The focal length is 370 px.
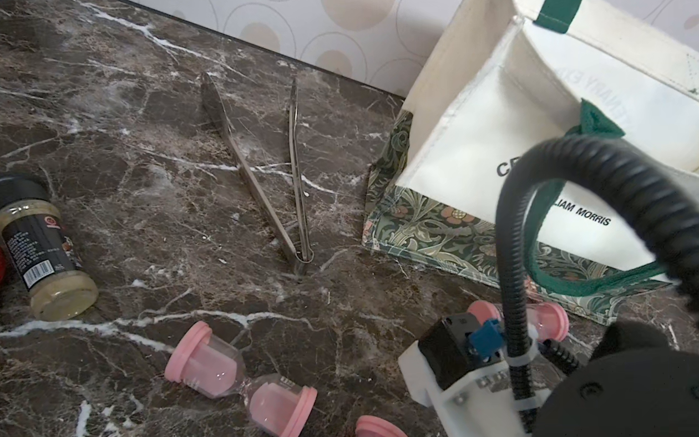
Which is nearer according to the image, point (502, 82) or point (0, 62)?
point (502, 82)

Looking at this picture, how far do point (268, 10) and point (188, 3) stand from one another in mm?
106

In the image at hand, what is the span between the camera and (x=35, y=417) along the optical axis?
22.9cm

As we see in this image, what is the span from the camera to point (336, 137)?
1.594 ft

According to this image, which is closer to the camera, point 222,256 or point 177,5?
point 222,256

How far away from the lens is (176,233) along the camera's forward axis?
0.337m

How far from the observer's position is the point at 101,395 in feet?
0.811

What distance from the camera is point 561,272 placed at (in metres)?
0.404

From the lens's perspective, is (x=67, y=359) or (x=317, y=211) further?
(x=317, y=211)

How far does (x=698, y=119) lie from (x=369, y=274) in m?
0.362

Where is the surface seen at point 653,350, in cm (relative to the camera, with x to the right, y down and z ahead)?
(9.1, 3.8, 11.0)

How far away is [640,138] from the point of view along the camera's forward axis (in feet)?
1.370

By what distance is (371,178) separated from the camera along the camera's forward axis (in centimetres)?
46.0

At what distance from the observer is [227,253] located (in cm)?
34.3

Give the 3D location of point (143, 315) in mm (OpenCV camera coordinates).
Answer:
(-163, 73, 287)

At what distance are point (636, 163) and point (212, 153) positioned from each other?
0.393 meters

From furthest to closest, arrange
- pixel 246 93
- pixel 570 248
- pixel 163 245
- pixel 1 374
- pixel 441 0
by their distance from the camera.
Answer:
pixel 441 0
pixel 246 93
pixel 570 248
pixel 163 245
pixel 1 374

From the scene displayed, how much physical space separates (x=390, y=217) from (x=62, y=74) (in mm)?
366

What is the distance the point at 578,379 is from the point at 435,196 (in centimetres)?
24.1

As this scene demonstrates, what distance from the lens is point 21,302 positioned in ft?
0.868

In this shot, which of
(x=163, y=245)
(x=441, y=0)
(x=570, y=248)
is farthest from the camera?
(x=441, y=0)

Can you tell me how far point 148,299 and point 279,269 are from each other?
11.2 cm

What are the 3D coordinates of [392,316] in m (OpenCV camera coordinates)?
(0.042, 0.092, 0.363)
